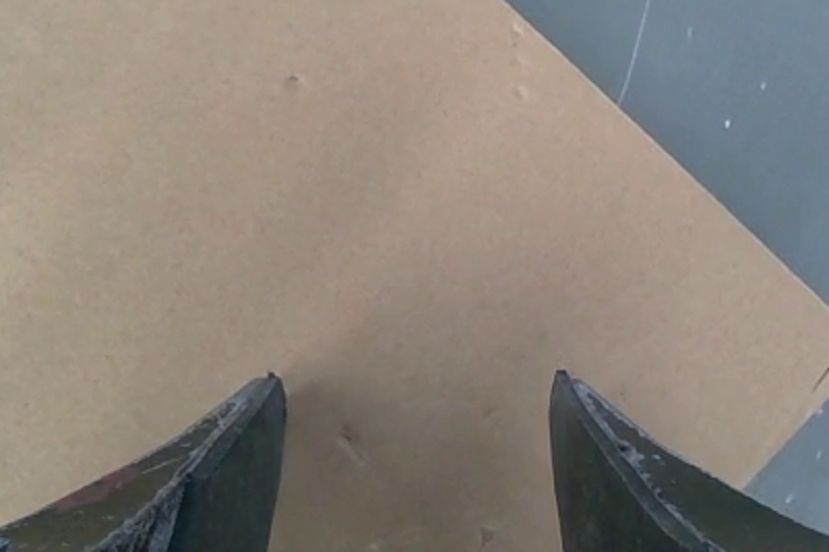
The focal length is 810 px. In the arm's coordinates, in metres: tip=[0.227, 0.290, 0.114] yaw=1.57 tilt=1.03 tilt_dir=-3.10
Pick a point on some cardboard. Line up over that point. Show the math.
Cardboard: at (156, 123)
Going straight down, the gripper lands at: (425, 397)
Error right in the picture: about -0.057 m
Error up in the picture: about 0.058 m
Picture right, in the arm's axes = (cos(yaw), sin(yaw)) = (cos(1.57), sin(1.57)) = (0.001, 1.000)
Picture up, in the arm's axes = (-sin(yaw), cos(yaw)) = (-1.000, 0.001)
Move = error right * picture right + error up * picture up = -0.057 * (0.001, 1.000) + 0.058 * (-1.000, 0.001) = (-0.058, -0.057) m
New position = tip + move = (0.227, 0.290) + (-0.058, -0.057) = (0.169, 0.233) m
Distance to move = sqrt((-0.058)^2 + (-0.057)^2) = 0.081 m
Lined up before the move (within 0.02 m)? 0.081 >= 0.02, so no
